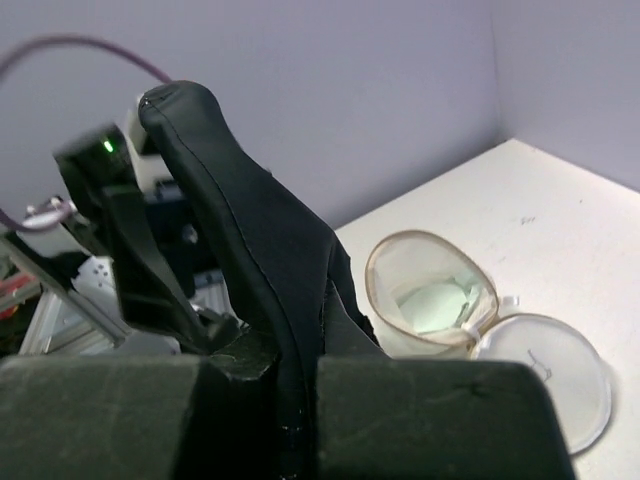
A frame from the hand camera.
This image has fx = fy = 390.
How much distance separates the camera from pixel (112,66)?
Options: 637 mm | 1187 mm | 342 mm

637 mm

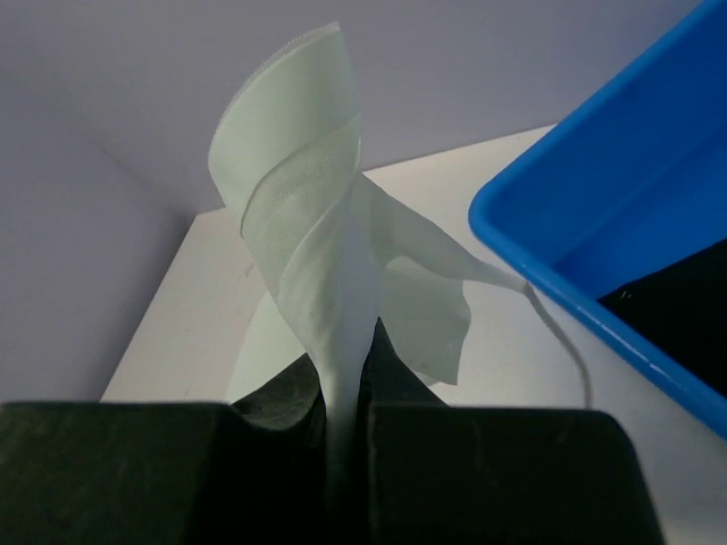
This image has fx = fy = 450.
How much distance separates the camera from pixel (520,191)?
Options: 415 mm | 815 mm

415 mm

